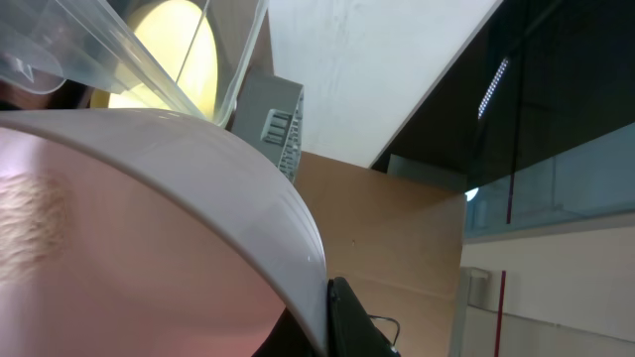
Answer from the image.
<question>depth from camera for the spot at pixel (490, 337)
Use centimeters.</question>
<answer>226.5cm</answer>
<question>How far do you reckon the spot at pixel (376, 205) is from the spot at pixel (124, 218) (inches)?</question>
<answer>45.0in</answer>
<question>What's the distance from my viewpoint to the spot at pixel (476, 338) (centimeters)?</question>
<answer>241.3cm</answer>
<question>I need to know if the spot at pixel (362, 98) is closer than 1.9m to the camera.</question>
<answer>Yep</answer>
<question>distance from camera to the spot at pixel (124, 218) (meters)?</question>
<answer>0.120m</answer>
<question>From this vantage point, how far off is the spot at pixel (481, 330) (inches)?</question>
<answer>93.0in</answer>
